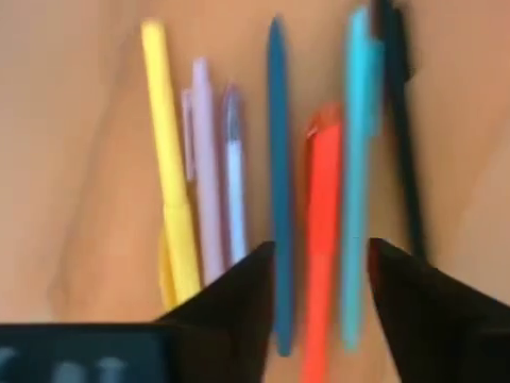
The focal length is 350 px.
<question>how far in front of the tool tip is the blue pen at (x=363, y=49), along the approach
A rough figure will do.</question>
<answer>2 inches</answer>
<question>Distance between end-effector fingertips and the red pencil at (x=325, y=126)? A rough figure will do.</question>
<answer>2 inches</answer>
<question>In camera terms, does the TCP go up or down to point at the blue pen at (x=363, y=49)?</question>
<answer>up</answer>
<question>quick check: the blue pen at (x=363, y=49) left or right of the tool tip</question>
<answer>right</answer>
